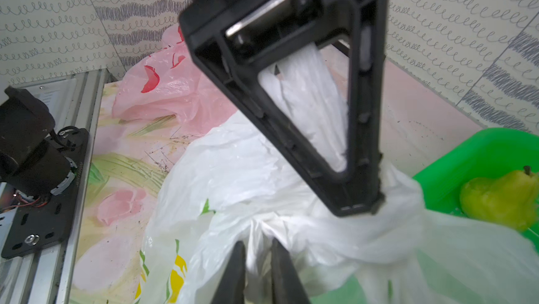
the pink bag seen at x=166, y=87 side relative to gripper (left/right):
Left.
distance, fingertips to the smooth yellow-green pear:
13.0 inches.
the pink bag along-axis offset from fingertips:
11.6 inches.
